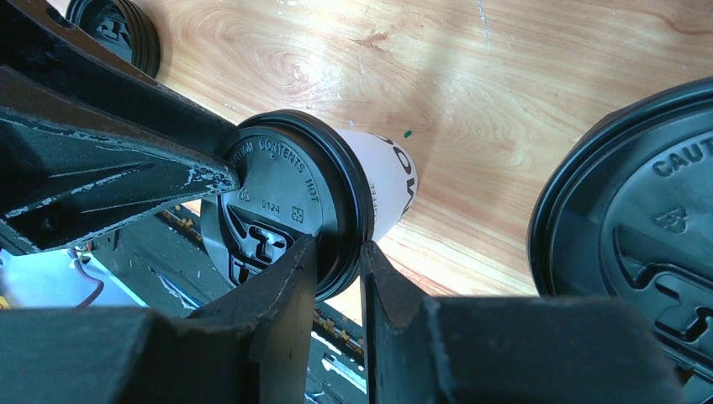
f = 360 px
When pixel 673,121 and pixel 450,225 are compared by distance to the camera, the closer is pixel 673,121.
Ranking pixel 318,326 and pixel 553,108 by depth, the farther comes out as pixel 318,326.
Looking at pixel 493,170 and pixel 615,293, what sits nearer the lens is pixel 615,293.
